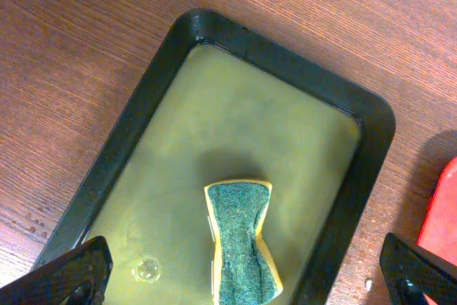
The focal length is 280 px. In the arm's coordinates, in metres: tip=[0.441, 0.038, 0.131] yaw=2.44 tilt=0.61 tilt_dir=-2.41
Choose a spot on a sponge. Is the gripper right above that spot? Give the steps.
Sponge: pixel (248, 285)
Going straight down, the gripper lands at: (232, 221)
Error right in the image ≈ 0.012 m
Error up in the image ≈ -0.046 m
Image right, in the arm's axes = (cos(yaw), sin(yaw)) = (cos(2.44), sin(2.44)) = (-0.764, 0.645)
Image up, in the arm's axes = (-sin(yaw), cos(yaw)) = (-0.645, -0.764)
Move = error right * image right + error up * image up = 0.012 * (-0.764, 0.645) + (-0.046) * (-0.645, -0.764) = (0.021, 0.043) m
New position = tip + move = (0.441, 0.038) + (0.021, 0.043) = (0.462, 0.081) m
Length of the move = sqrt(0.021^2 + 0.043^2) = 0.048 m
Lined up (within 0.02 m)? 0.048 >= 0.02, so no
